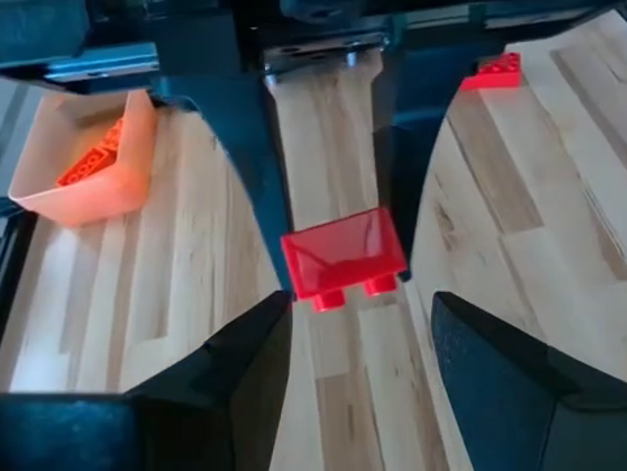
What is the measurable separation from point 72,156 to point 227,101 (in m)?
0.527

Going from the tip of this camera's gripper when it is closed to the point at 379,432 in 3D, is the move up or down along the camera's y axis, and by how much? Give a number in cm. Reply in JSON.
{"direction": "down", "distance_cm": 12.6}

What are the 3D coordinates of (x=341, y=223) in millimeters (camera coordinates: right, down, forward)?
(8, -3, 117)

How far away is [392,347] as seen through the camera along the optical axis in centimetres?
34.0

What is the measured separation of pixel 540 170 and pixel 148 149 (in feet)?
1.435

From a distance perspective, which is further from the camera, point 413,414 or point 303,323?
point 303,323

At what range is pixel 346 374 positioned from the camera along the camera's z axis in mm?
338

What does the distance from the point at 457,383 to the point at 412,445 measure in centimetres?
24.5

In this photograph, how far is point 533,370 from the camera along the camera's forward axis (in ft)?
0.215

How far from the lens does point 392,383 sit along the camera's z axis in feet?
1.067

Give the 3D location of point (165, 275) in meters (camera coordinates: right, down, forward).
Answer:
(-0.149, 0.040, 0.434)

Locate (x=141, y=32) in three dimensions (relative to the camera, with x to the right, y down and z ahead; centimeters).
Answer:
(-4.6, -5.4, 11.4)

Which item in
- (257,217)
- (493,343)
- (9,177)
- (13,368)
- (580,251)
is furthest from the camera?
(9,177)

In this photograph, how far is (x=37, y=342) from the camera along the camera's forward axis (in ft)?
1.403

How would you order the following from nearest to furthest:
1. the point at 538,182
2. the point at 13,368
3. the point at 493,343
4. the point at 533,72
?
the point at 493,343 < the point at 538,182 < the point at 13,368 < the point at 533,72

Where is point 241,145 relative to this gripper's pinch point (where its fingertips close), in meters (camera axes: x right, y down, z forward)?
(-0.035, -0.046, 0.013)

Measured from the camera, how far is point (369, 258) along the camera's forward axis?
115 mm

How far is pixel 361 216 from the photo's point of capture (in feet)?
0.384

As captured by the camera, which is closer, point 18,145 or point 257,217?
point 257,217

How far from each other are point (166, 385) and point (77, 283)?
456mm

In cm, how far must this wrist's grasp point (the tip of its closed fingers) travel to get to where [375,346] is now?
24.8

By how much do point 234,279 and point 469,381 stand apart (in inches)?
13.53

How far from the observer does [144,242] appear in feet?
1.517

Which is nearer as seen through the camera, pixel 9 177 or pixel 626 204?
pixel 626 204

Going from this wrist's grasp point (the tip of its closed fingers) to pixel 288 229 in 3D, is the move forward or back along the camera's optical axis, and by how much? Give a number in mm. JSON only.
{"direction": "forward", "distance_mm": 23}

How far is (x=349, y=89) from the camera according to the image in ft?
1.676

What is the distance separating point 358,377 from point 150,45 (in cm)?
28.5
